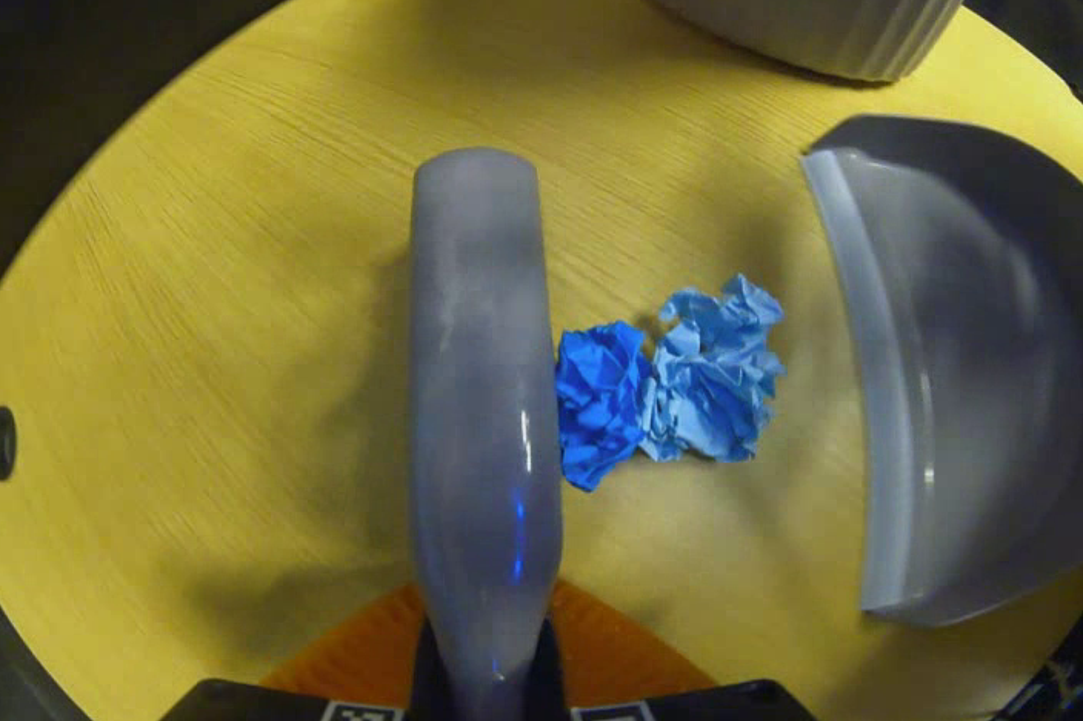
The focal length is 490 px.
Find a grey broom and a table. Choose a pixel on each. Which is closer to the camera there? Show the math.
Grey broom: pixel (482, 383), depth ≈ 11.0 cm
Table: pixel (231, 306), depth ≈ 19.2 cm
Depths: 11.0 < 19.2
Closer: grey broom
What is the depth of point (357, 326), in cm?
18.2
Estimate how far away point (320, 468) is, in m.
0.170
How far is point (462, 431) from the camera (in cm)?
10.6
